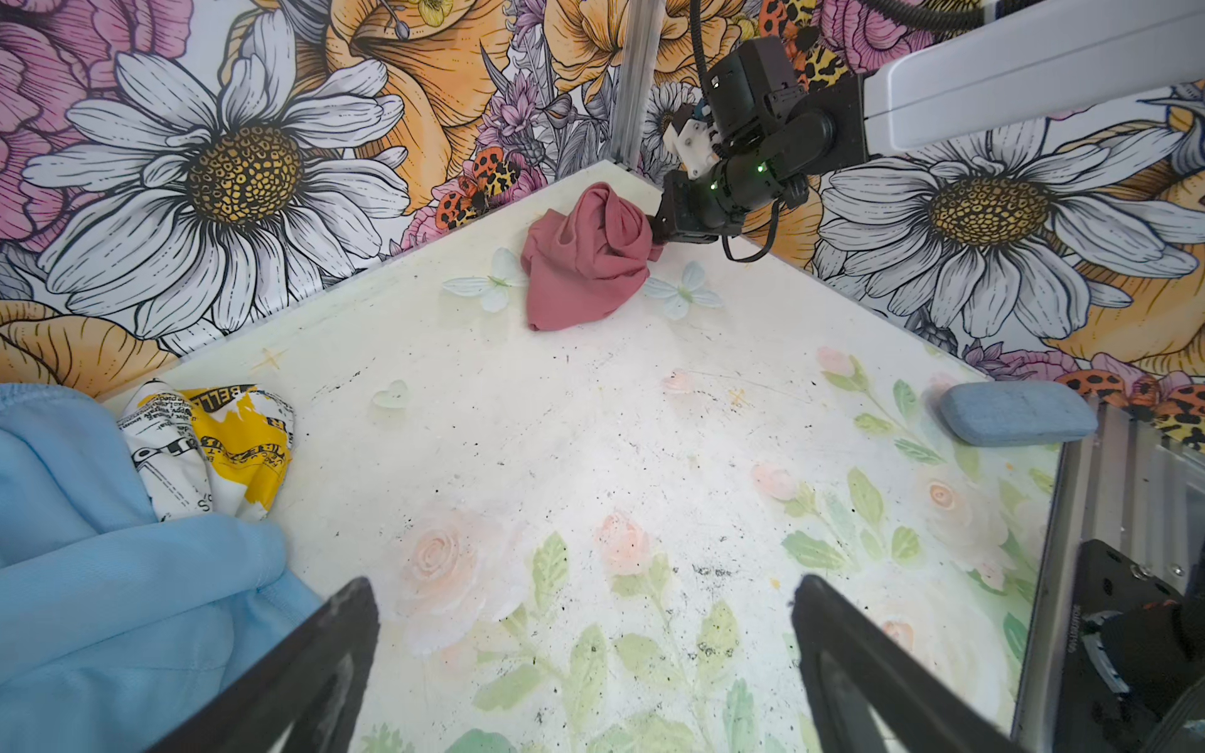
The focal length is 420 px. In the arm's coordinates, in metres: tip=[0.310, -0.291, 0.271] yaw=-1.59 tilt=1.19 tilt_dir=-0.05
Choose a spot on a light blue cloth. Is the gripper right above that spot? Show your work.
Light blue cloth: at (98, 586)
Spot straight below the gripper: (557, 710)
Gap right in the image ≈ -0.244 m
Gap up in the image ≈ 0.042 m
Image right, in the arm's axes = (cos(yaw), sin(yaw)) = (cos(-1.59), sin(-1.59)) = (-0.019, -1.000)
Image up, in the arm's axes = (-sin(yaw), cos(yaw)) = (1.000, -0.019)
Move = gap right · image right + gap up · image up = -0.244 · (-0.019, -1.000) + 0.042 · (1.000, -0.019) = (0.047, 0.243) m
Goal = tip + move = (0.310, -0.291) + (0.047, 0.243) = (0.357, -0.048) m
Length of the move = √(0.047² + 0.243²) = 0.248 m
Lined up (within 0.02 m)? 0.248 ≥ 0.02, so no
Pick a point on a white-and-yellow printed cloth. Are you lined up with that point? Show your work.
White-and-yellow printed cloth: at (209, 443)
Spot straight below the gripper: (557, 710)
Gap right in the image ≈ -0.264 m
Gap up in the image ≈ 0.144 m
Image right, in the arm's axes = (cos(yaw), sin(yaw)) = (cos(-1.59), sin(-1.59)) = (-0.019, -1.000)
Image up, in the arm's axes = (-sin(yaw), cos(yaw)) = (1.000, -0.019)
Move = gap right · image right + gap up · image up = -0.264 · (-0.019, -1.000) + 0.144 · (1.000, -0.019) = (0.149, 0.261) m
Goal = tip + move = (0.310, -0.291) + (0.149, 0.261) = (0.459, -0.030) m
Length of the move = √(0.149² + 0.261²) = 0.301 m
Lined up (within 0.02 m)? 0.301 ≥ 0.02, so no
